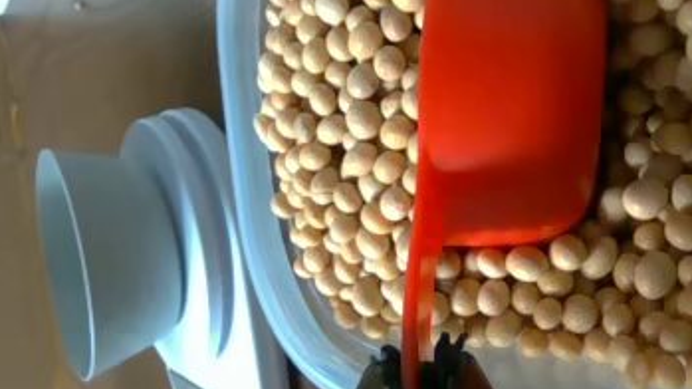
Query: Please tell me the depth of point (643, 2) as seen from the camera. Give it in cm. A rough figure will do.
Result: The depth of point (643, 2) is 10 cm.
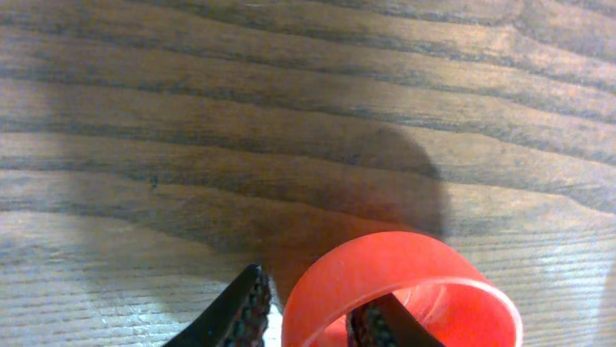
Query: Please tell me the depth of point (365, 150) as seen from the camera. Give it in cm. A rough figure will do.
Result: The depth of point (365, 150) is 10 cm.
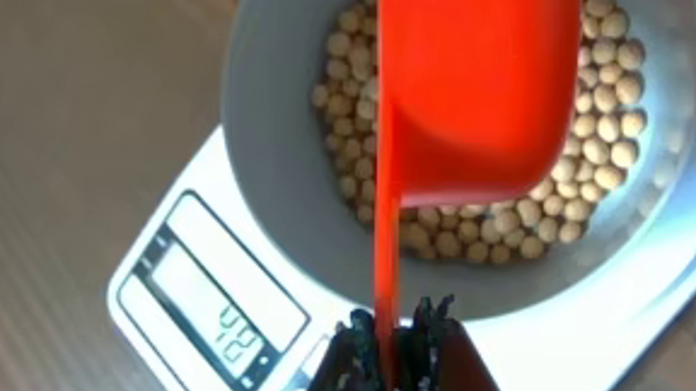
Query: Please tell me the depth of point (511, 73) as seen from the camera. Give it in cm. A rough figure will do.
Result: The depth of point (511, 73) is 11 cm.
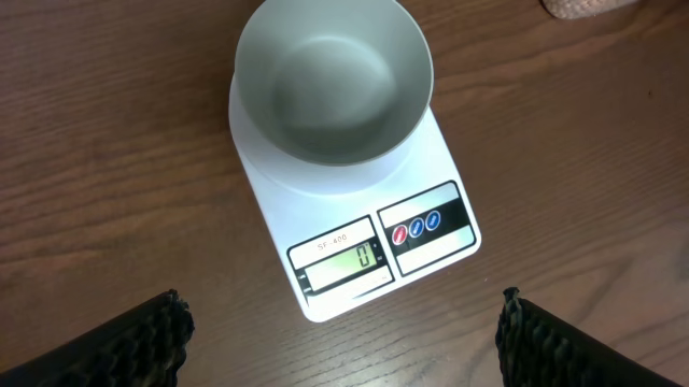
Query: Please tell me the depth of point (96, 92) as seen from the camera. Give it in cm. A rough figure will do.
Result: The depth of point (96, 92) is 27 cm.
